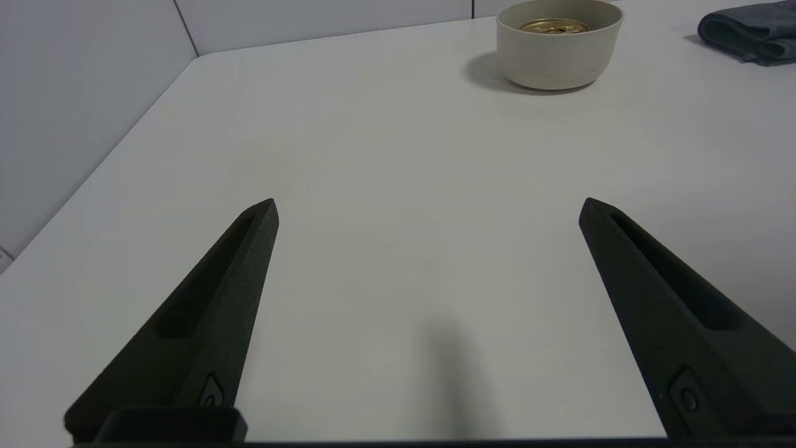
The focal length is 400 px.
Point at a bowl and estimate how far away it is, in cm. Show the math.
Pixel: (559, 60)
Edges: (496, 45), (615, 45)
Size in pixels = 615 − 496 = 119 px
Actual size ≈ 10.4 cm
Distance from the camera = focal length × actual size ÷ size in pixels = 400 × 10.4 ÷ 119 = 35.0 cm
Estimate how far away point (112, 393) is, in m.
0.063
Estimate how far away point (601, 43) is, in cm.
34.5
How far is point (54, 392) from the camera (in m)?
0.205
